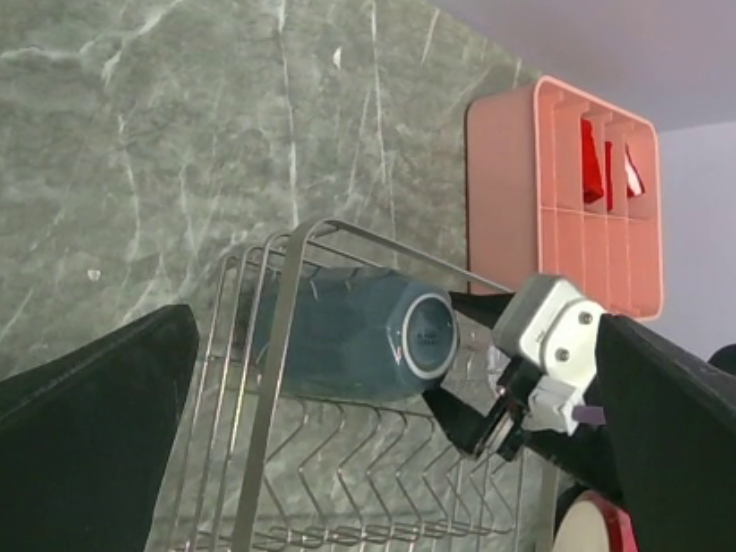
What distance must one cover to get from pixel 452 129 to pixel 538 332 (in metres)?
0.384

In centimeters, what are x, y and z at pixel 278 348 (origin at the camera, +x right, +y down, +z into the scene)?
(-4.4, 3.6, 36.0)

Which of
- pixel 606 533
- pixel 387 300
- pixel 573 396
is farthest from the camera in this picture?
pixel 606 533

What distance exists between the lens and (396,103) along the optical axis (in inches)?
23.38

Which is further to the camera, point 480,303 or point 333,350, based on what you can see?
point 480,303

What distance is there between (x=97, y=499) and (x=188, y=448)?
13.74 inches

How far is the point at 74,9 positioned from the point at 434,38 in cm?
33.6

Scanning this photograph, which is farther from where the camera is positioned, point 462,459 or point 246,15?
point 462,459

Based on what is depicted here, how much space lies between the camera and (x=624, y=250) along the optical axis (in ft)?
2.599

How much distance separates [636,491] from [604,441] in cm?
25.5

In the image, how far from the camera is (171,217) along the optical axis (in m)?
0.438

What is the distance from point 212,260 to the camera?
18.10 inches

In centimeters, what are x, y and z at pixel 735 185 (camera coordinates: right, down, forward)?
(50.3, -12.3, 91.8)

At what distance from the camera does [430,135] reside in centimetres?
63.0

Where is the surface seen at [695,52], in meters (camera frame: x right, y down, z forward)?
(0.352, -0.240, 0.716)

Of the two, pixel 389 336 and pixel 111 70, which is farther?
pixel 111 70

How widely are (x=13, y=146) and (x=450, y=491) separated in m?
0.458

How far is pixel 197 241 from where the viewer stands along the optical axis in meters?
0.452

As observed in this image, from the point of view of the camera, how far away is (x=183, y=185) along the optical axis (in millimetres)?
444

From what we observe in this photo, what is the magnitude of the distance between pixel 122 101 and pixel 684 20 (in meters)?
0.523

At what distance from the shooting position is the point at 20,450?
0.297ft

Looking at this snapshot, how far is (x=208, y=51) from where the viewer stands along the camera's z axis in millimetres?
458

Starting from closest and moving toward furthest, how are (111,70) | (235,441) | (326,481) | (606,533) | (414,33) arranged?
(111,70) < (235,441) < (326,481) < (414,33) < (606,533)
